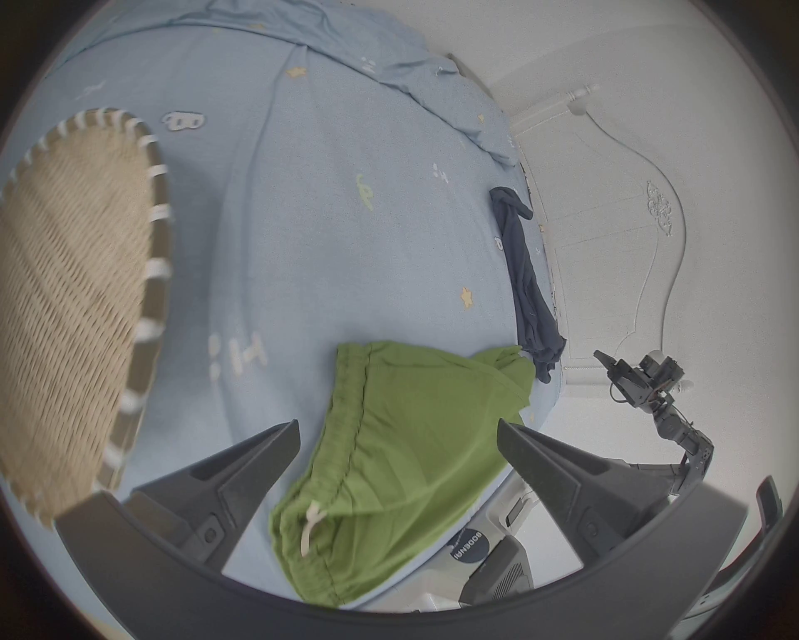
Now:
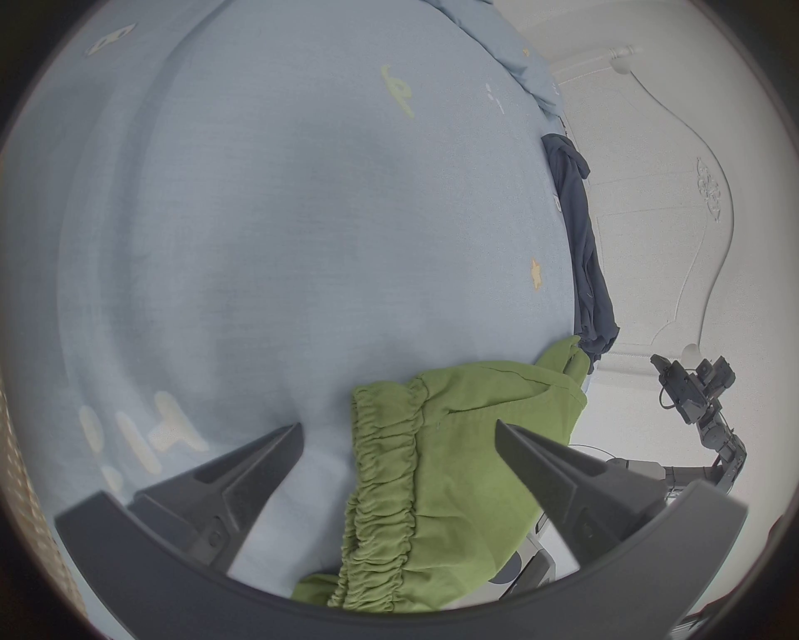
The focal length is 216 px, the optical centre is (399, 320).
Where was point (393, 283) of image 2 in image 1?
[357, 299]
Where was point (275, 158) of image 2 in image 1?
[305, 242]
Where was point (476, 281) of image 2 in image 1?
[408, 300]
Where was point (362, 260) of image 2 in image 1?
[342, 288]
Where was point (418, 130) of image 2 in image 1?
[375, 217]
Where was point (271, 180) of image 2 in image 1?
[304, 252]
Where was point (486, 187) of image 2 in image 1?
[420, 244]
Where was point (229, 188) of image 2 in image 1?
[287, 255]
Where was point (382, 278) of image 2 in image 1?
[351, 297]
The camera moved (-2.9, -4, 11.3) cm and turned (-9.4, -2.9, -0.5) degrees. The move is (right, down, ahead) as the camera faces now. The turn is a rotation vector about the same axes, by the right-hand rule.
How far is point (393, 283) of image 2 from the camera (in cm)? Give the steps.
In image 1: (357, 299)
Lens distortion: small
With the camera's turn undone = (357, 299) rotated by (9.4, 2.9, 0.5) degrees = (368, 262)
Parallax in x = 368 - 393 = -25 px
Pixels from centre = 368 - 399 = -31 px
Depth = (focal length × move right - pixels from centre × move ahead) / parallax = (216 × (-2.9) - (-31) × 11.3) / (-25) = (-626.4 - (-350.3)) / (-25) = -276.1 / (-25) = 11.0 cm
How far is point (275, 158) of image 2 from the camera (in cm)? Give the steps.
In image 1: (305, 242)
Lens distortion: too large to triangulate
Depth by eye ≈ 6.8 cm
